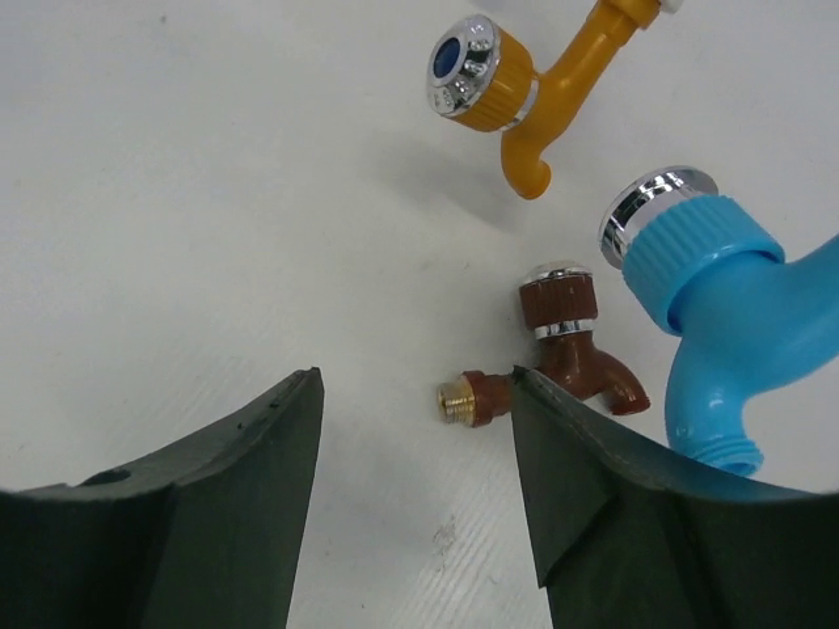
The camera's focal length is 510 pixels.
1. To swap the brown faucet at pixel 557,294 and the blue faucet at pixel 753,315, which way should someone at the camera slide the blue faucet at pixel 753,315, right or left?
left
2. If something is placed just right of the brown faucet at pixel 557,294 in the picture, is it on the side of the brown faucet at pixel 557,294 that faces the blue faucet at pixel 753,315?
yes
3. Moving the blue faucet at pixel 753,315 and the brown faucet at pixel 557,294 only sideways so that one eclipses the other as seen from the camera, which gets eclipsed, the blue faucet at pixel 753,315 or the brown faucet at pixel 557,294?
the brown faucet
